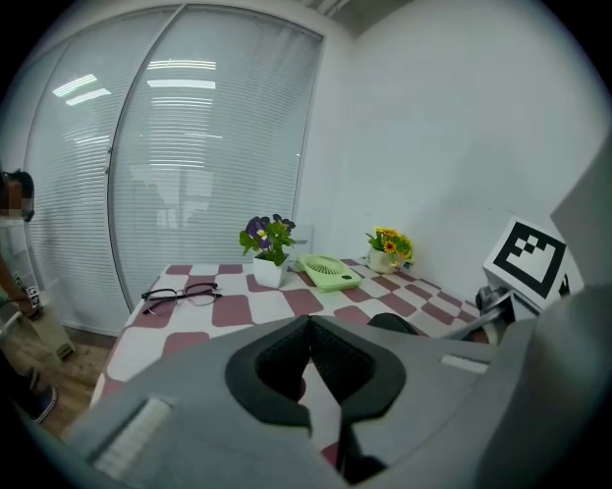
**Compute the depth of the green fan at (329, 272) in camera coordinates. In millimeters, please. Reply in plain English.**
The photo places the green fan at (329, 272) at a depth of 363 mm.

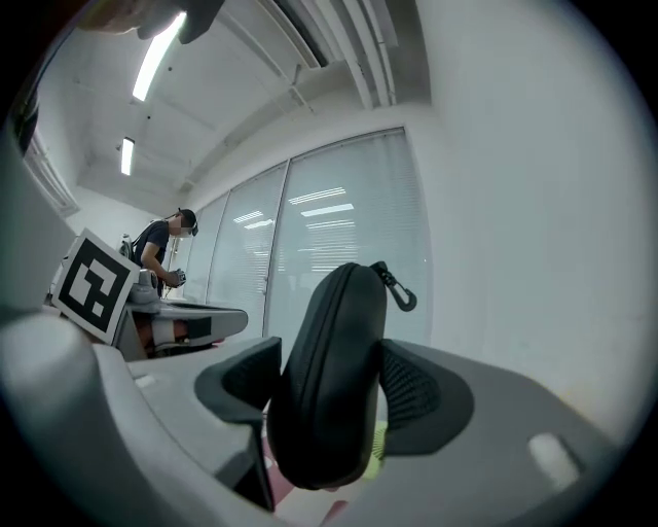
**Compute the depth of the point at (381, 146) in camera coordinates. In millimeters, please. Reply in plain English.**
The photo places the point at (381, 146) at a depth of 954 mm.

